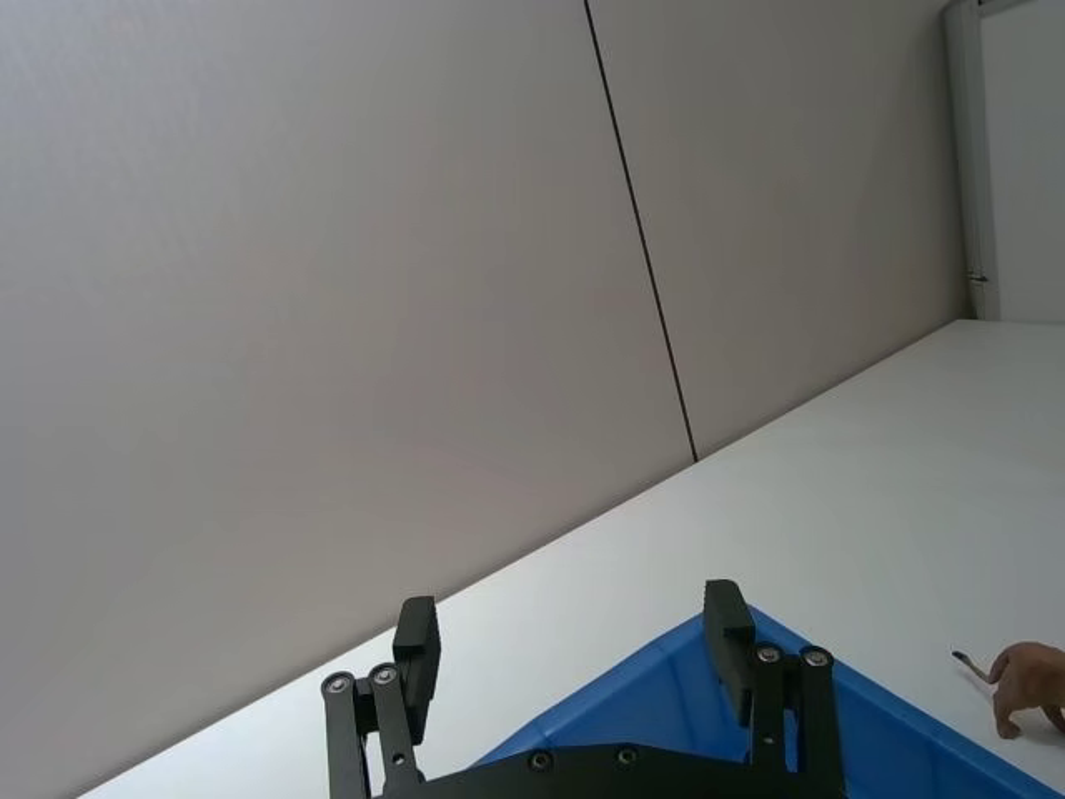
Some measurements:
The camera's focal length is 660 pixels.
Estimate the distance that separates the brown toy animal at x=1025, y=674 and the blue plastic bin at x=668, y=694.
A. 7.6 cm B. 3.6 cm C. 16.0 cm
C
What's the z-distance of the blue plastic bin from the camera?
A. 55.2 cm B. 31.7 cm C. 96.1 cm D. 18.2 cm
B
